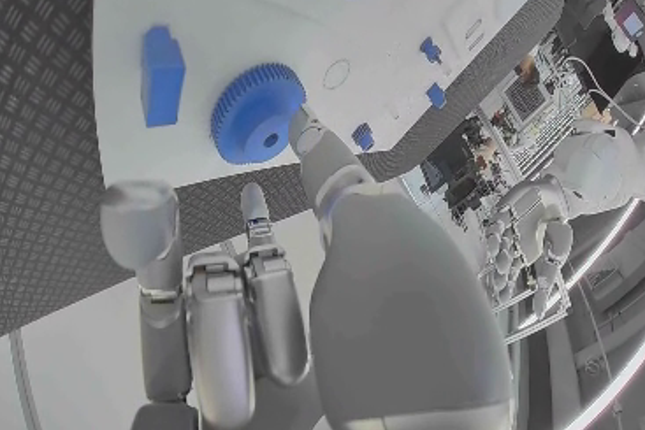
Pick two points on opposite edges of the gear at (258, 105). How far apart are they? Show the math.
Real size: about 5.4 cm
Edges: (235, 163), (275, 64)
Apparent size = sqrt((275 - 235)^2 + (163 - 64)^2) = 107 px
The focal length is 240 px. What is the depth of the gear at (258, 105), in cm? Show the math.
Depth = focal length * real size / apparent size = 240 * 5.4 / 107 = 12.1 cm
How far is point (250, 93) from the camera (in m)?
0.111
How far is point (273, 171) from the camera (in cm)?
22.3
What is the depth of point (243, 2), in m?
0.078
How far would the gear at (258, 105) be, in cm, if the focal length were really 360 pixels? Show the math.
Depth = focal length * real size / apparent size = 360 * 5.4 / 107 = 18.2 cm
